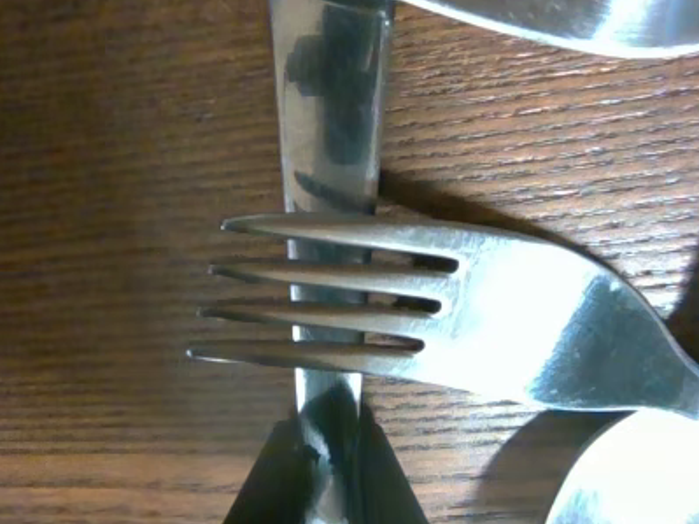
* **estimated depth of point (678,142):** 0.078 m.
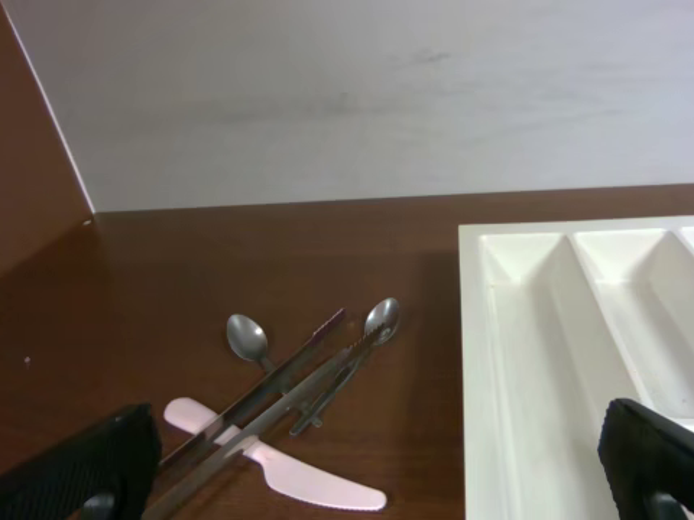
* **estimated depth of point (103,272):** 0.550 m.
